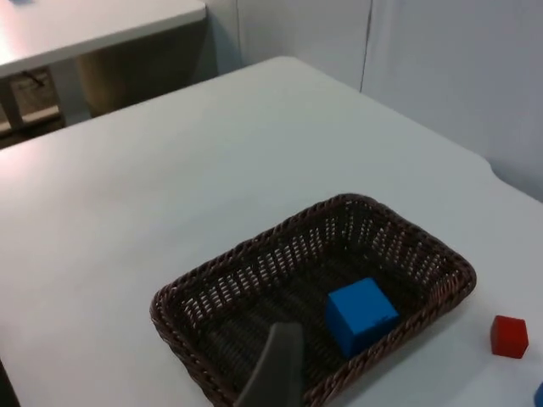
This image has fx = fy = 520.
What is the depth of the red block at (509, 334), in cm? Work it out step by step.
Actual span ~ 3.9 cm
Opposite edges: (506, 356), (513, 318)
Span in the image = sqrt((513 - 506)**2 + (356 - 318)**2) = 39 px
Depth = focal length * actual span / span in the image = 520 * 3.9 / 39 = 52.0 cm
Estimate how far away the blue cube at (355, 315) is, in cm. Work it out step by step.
Actual span ~ 6.5 cm
Opposite edges: (331, 331), (385, 297)
Span in the image = sqrt((385 - 331)**2 + (331 - 297)**2) = 64 px
Depth = focal length * actual span / span in the image = 520 * 6.5 / 64 = 52.8 cm
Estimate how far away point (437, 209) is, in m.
0.703
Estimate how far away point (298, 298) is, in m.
0.575
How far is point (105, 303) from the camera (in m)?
0.578
